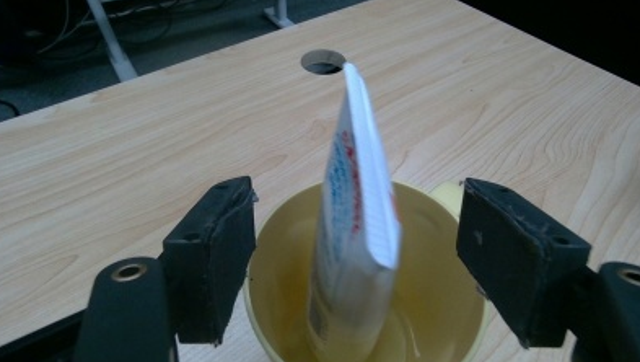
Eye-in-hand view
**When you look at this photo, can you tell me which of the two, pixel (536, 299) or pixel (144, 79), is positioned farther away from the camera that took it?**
Probably pixel (144, 79).

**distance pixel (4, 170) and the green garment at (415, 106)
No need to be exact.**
I don't see a green garment.

